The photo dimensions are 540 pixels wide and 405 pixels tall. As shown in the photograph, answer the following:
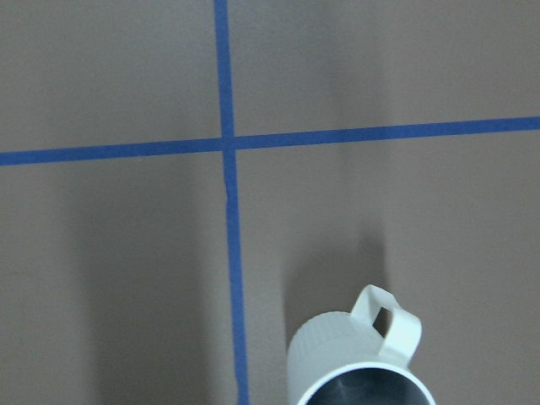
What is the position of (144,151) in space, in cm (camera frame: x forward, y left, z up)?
(30.1, 9.7, 3.8)

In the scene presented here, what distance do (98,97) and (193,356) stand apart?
8.45 inches

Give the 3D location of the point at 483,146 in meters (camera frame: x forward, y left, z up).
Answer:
(0.302, -0.165, 0.043)

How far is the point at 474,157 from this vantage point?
0.303 metres

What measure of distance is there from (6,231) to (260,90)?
0.226 metres

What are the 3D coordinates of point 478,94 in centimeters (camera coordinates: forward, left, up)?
(30.0, -16.0, 8.2)

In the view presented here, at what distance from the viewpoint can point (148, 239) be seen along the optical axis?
304mm

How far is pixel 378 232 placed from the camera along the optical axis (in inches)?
12.02

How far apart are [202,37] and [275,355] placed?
9.99 inches

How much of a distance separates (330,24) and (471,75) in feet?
0.378

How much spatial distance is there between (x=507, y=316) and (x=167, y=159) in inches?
11.63

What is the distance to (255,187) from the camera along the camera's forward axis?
30.3 centimetres

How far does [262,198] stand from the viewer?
0.303 metres

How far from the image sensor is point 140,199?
303 millimetres

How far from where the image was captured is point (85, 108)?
299 millimetres

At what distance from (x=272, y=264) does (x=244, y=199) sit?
5.6 centimetres

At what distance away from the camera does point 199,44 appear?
297 mm

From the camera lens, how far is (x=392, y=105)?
30.0cm
